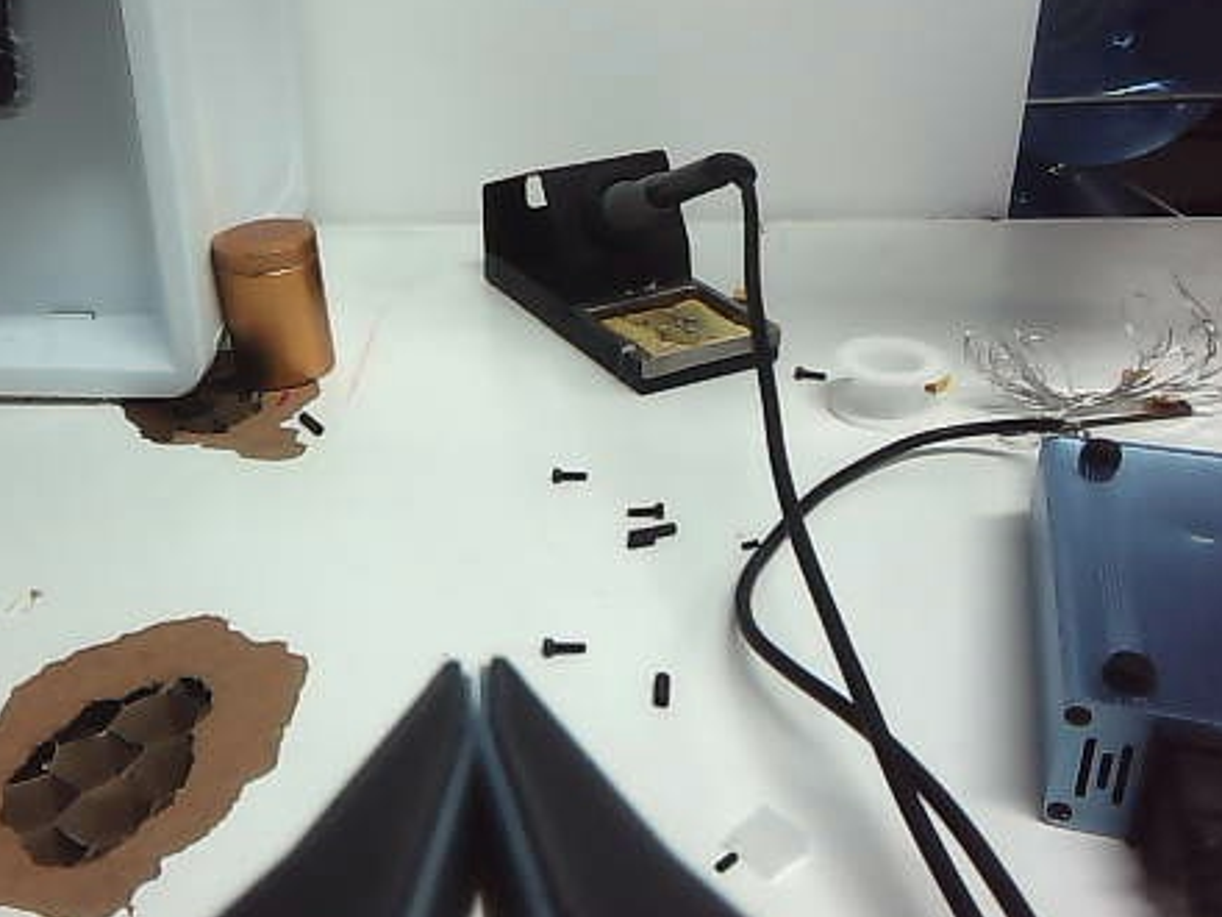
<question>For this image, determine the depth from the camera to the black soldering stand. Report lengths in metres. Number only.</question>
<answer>0.616</answer>
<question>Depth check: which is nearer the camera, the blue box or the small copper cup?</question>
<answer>blue box</answer>
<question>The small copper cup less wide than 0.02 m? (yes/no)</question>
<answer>No.</answer>
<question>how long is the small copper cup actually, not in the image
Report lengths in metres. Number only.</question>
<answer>0.077</answer>
